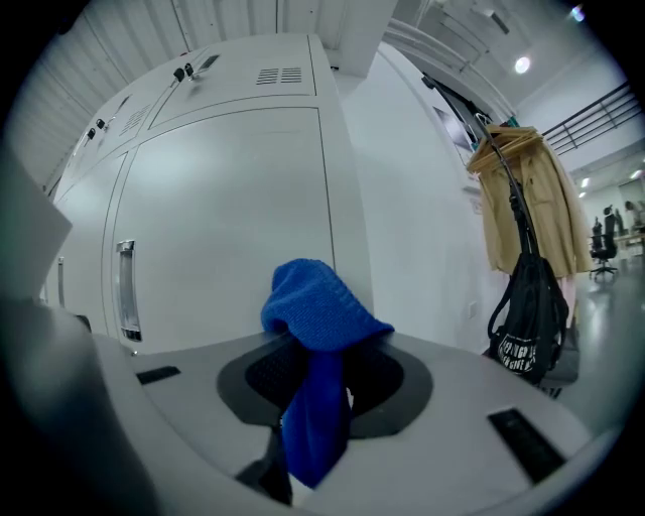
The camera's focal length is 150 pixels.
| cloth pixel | x=316, y=333 |
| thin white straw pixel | not found |
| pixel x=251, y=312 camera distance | 110 mm |
